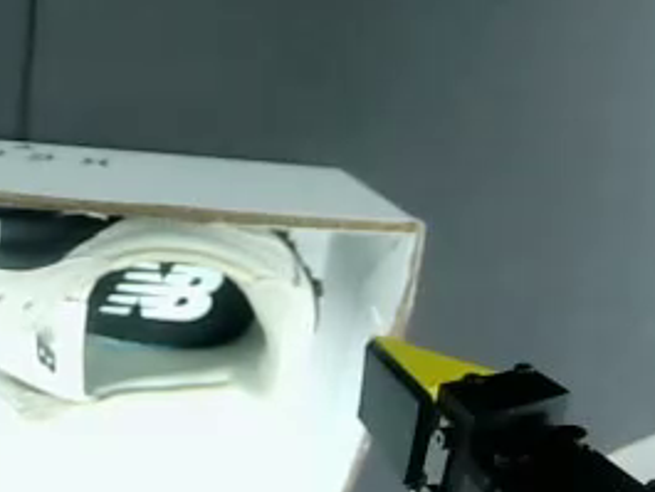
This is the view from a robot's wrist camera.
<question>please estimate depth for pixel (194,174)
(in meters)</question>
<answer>0.236 m</answer>
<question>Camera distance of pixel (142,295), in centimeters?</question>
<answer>24.9 cm</answer>
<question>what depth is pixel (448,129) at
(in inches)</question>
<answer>12.5 in</answer>
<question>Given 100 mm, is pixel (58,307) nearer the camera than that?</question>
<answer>no</answer>
